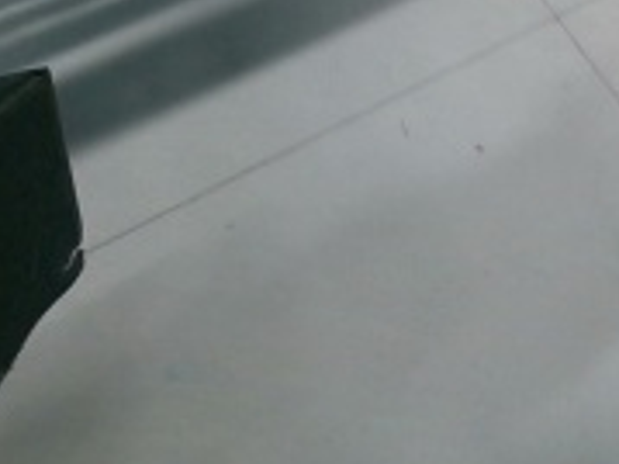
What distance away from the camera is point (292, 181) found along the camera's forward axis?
0.136 m

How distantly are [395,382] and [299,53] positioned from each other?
0.209 feet

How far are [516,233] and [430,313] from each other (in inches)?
0.87

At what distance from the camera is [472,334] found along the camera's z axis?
129 mm

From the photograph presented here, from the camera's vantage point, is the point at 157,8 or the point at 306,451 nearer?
the point at 306,451

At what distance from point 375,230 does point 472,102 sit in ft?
0.107

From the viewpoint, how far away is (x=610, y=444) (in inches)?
4.89

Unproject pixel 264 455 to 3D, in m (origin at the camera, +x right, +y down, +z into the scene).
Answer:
(-0.007, 0.035, 0.122)

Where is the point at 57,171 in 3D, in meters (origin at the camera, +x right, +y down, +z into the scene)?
(-0.027, -0.007, 0.086)

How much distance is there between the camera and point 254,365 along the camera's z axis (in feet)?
0.413

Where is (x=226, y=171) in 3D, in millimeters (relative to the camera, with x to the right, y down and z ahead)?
(-14, -11, 136)

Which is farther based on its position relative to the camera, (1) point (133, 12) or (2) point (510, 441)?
(1) point (133, 12)

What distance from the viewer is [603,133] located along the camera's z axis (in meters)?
0.141

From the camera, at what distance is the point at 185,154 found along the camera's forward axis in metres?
0.136

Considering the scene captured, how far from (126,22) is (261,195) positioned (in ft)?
0.141

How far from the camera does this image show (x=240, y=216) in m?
0.133

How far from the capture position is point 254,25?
0.145 meters

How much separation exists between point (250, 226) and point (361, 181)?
0.070ft

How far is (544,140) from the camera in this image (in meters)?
0.140

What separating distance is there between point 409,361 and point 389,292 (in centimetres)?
1.2
